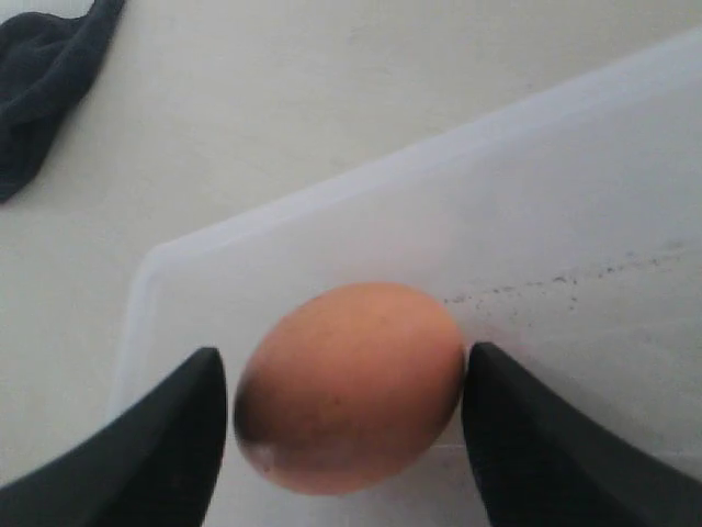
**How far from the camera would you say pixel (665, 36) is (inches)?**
I'd estimate 5.2 in.

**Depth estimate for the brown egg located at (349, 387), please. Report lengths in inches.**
Somewhere near 4.0 in.

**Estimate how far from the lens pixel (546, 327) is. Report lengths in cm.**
Around 12.5 cm.

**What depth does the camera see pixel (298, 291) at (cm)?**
Approximately 18.0 cm.

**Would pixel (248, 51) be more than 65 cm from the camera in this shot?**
No.

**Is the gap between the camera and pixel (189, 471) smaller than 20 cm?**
Yes.

